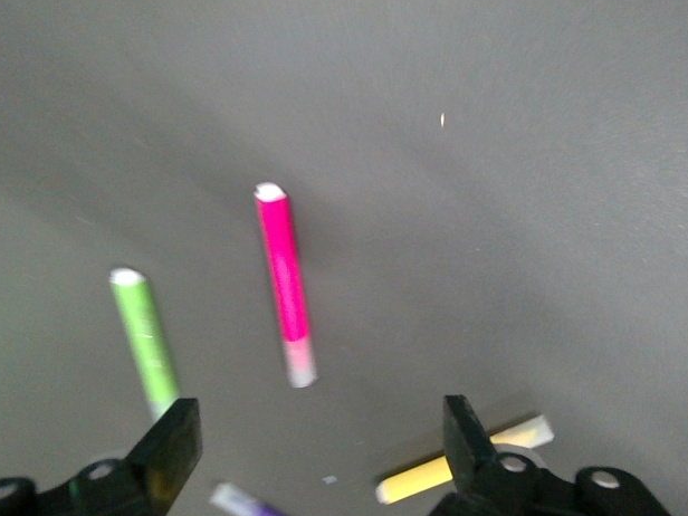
Operator: In this picture, how far from the camera is the pink marker at x=286, y=283?
Robot: About 257 millimetres.
Operator: Next, the distance between the point at x=419, y=22 and the pink marker at x=286, y=283.
Robot: approx 153 millimetres
Operator: Estimate the depth separation of the point at x=156, y=357 relative to the worktop at x=526, y=191.
Robot: The point at x=156, y=357 is farther by 66 millimetres.
Operator: what is distance of the point at x=401, y=474 to the camera
Robot: The depth is 312 millimetres.
Operator: Need to know the nearer one: the point at x=164, y=468 or the point at x=393, y=210.
Robot: The point at x=164, y=468 is closer.
Operator: The point at x=623, y=212 — depth?
Robot: It's about 225 millimetres away.
Operator: Can you estimate how far the point at x=677, y=216 is from the worktop at x=526, y=191?
Robot: The distance is about 79 millimetres.
